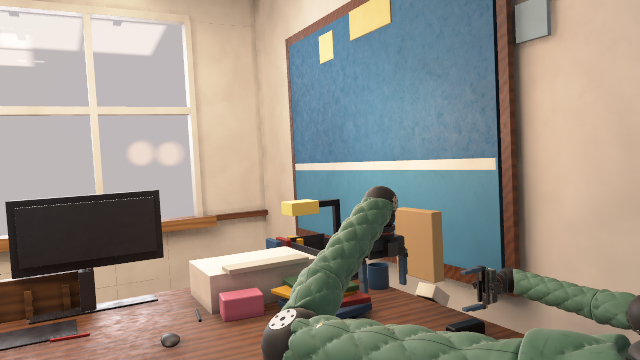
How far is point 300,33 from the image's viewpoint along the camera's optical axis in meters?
3.412

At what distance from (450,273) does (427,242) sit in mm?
590

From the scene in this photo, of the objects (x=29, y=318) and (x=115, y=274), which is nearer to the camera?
(x=29, y=318)

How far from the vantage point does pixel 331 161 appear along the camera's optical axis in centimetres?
313.2

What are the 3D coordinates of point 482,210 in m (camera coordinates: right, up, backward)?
(0.699, -0.131, -2.015)

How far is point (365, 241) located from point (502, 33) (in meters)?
1.284

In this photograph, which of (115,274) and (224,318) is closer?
(224,318)

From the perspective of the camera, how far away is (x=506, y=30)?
1.855 meters

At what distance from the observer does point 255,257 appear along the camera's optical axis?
7.179ft

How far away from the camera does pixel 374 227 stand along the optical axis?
1056 millimetres

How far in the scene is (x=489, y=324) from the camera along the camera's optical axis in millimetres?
1627

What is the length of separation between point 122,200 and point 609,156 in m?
1.943

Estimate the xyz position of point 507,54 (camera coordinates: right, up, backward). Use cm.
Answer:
(74.4, 49.8, -185.9)

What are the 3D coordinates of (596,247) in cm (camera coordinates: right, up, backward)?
(97.7, -23.8, -165.4)

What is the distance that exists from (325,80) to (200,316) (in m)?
1.829

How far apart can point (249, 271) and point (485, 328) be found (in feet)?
3.019

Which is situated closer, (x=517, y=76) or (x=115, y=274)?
(x=517, y=76)

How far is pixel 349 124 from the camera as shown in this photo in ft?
9.526

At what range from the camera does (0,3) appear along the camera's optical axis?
3365 mm

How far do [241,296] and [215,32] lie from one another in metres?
2.994

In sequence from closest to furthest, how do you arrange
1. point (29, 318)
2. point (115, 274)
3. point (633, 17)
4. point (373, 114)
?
point (633, 17) < point (29, 318) < point (373, 114) < point (115, 274)

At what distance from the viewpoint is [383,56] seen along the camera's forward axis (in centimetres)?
255.3

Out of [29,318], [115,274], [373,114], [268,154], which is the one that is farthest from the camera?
[268,154]
